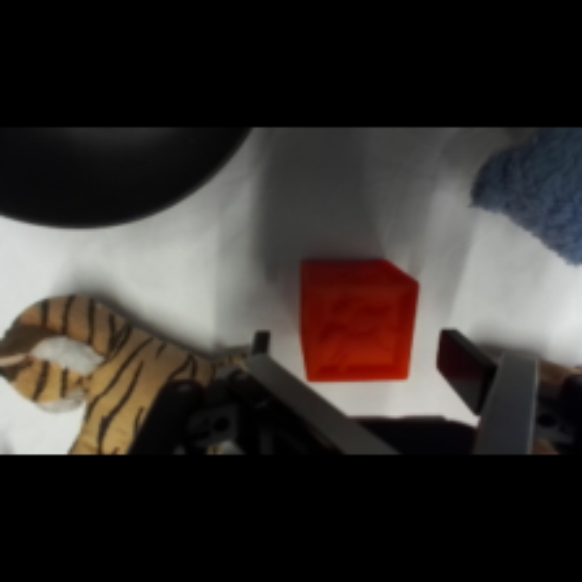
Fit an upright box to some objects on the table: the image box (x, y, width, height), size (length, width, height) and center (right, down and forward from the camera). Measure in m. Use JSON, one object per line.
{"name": "red block", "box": [301, 260, 117, 122], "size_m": [0.059, 0.059, 0.048], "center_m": [0.035, 0.014, 0.188]}

